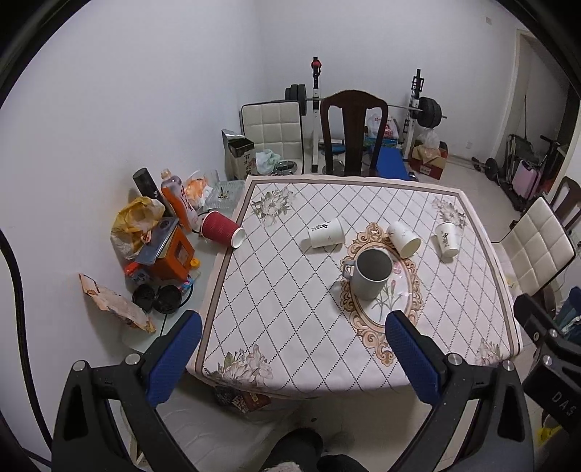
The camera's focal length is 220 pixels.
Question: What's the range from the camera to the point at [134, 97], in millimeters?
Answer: 434 mm

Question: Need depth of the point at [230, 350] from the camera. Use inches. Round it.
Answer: 18 in

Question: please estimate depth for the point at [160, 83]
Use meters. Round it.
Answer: 0.52 m

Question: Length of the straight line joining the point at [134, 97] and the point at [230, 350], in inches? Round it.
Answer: 30 in

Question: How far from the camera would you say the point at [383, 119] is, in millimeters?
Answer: 1121 mm

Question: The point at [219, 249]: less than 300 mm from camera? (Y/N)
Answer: N

